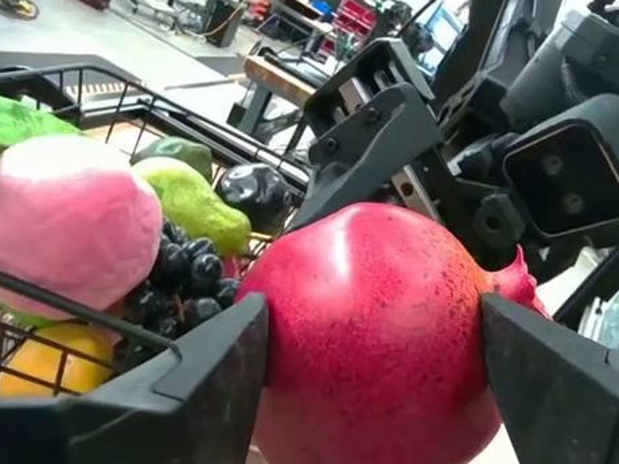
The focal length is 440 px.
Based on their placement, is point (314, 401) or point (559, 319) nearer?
point (314, 401)

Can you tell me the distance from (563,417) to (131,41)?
4.485 meters

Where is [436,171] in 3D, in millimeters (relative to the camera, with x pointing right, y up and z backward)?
(51, 24, -173)

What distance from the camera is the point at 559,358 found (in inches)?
2.75

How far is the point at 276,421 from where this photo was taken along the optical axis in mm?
101

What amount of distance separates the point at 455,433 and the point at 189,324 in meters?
0.148

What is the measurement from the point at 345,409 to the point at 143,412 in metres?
0.052

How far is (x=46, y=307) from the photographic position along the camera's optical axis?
0.181 m

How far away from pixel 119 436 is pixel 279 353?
0.054m

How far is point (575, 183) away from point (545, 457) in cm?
12.5

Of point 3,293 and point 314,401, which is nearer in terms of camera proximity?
point 314,401

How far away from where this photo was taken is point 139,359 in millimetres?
211

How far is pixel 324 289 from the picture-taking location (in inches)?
3.83

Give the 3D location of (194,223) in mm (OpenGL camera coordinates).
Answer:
(-75, 5, -292)

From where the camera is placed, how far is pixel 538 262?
0.645 feet

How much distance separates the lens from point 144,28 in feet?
14.514

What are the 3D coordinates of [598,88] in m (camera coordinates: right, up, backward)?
(0.131, 0.066, -0.188)

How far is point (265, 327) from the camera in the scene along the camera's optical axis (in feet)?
0.324

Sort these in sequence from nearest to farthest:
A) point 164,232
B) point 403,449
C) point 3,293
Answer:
point 403,449 → point 3,293 → point 164,232

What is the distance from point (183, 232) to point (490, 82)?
19.7 centimetres

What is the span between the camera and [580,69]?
0.188 metres

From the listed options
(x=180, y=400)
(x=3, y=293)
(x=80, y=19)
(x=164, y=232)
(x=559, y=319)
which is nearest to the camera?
(x=180, y=400)

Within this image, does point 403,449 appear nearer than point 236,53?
Yes
